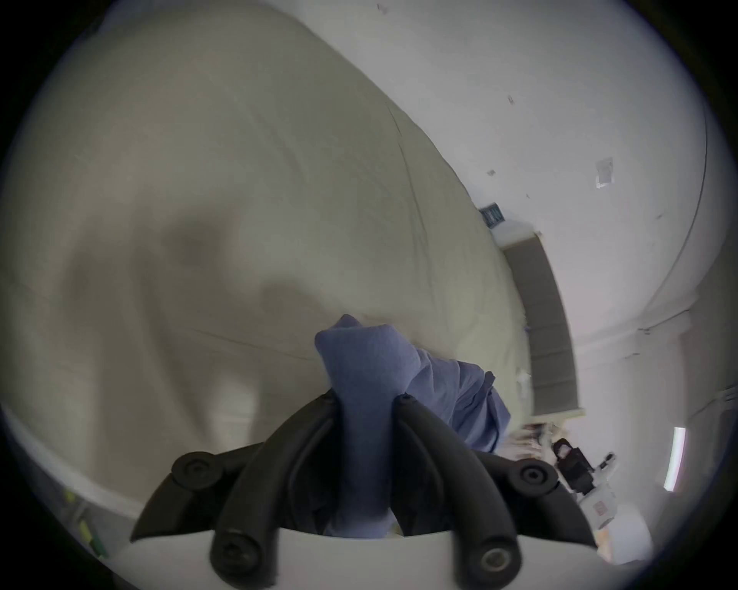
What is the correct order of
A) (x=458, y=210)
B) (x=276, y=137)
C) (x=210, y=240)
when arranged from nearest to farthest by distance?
(x=210, y=240) → (x=276, y=137) → (x=458, y=210)

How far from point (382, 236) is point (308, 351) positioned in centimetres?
20.6

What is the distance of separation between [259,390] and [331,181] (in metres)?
0.270

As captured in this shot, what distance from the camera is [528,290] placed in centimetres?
111.5

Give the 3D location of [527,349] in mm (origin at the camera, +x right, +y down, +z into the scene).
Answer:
(887, 299, 991)

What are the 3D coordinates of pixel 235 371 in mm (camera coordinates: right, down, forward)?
(-105, 59, 144)

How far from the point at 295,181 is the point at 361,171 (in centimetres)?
15.1

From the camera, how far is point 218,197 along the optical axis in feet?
0.525

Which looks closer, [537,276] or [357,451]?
[357,451]

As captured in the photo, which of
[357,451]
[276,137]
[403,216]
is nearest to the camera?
[357,451]

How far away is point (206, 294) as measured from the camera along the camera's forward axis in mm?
142

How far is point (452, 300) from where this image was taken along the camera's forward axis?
446 mm

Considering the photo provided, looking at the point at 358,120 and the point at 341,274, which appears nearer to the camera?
the point at 341,274

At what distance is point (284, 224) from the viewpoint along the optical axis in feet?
0.680

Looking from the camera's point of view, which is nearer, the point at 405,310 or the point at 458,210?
the point at 405,310

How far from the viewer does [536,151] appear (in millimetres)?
759

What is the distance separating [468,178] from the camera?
102.2cm

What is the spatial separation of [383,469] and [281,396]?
0.120 metres

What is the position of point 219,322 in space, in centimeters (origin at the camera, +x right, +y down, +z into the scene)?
(-11.8, 2.1, 14.5)

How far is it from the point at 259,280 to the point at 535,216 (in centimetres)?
162.4

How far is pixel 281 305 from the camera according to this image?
0.187 meters

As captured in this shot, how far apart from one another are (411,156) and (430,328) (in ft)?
1.707

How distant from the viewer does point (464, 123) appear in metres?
0.751
